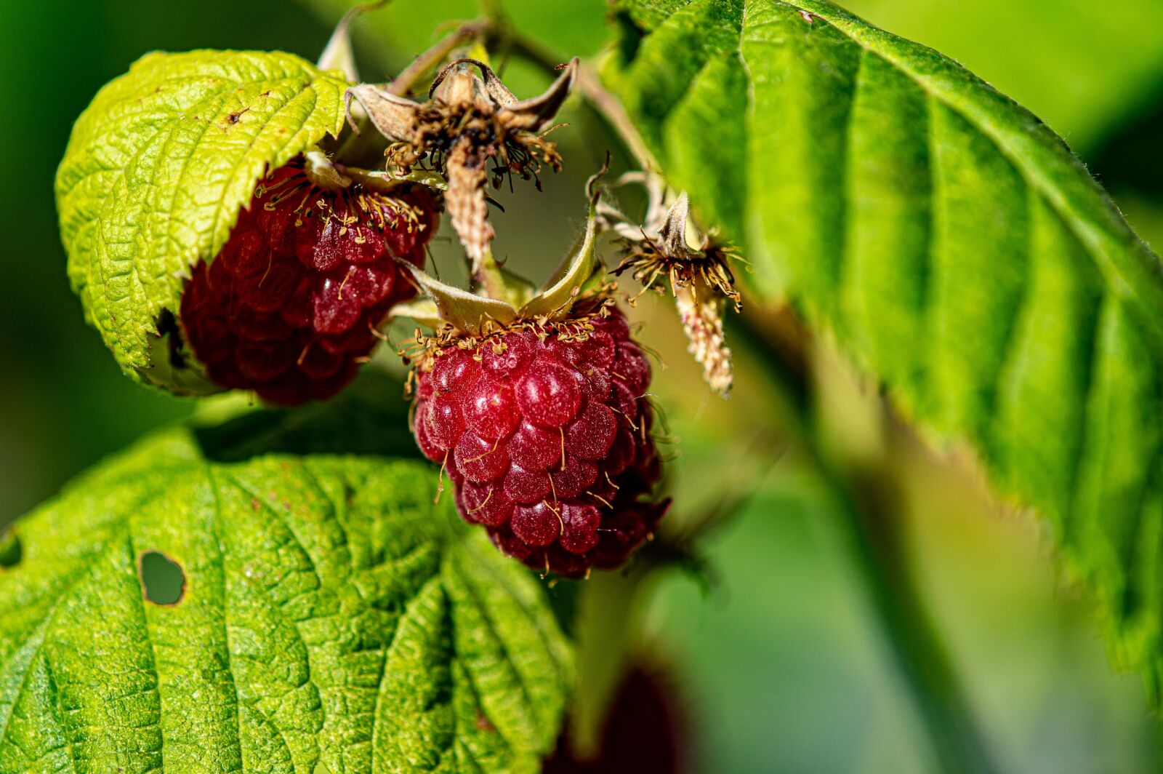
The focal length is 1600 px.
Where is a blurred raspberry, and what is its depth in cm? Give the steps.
Position in the image: (305, 284)
Endpoints: (209, 375), (419, 186)
Apparent size = sqrt((419 - 209)^2 + (375 - 186)^2) = 283 px
Actual size: about 2.0 cm
Depth = focal length * actual size / apparent size = 1600 * 2.0 / 283 = 11.3 cm
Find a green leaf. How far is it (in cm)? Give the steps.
Position in the image: (177, 177)
Endpoints: (84, 305), (267, 54)
Apparent size = sqrt((267 - 84)^2 + (305 - 54)^2) = 311 px
Actual size: about 2.2 cm
Depth = focal length * actual size / apparent size = 1600 * 2.2 / 311 = 11.3 cm
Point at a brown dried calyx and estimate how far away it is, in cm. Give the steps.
Position in the image: (469, 137)
Endpoints: (348, 102), (560, 156)
Apparent size = sqrt((560 - 348)^2 + (156 - 102)^2) = 219 px
Actual size: about 1.5 cm
Depth = focal length * actual size / apparent size = 1600 * 1.5 / 219 = 11.0 cm
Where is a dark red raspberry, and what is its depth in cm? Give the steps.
Position in the image: (546, 438)
Endpoints: (488, 337), (620, 564)
Apparent size = sqrt((620 - 488)^2 + (564 - 337)^2) = 263 px
Actual size: about 1.9 cm
Depth = focal length * actual size / apparent size = 1600 * 1.9 / 263 = 11.6 cm
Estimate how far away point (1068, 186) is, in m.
0.104
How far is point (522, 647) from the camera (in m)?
0.133
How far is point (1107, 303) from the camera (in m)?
0.102
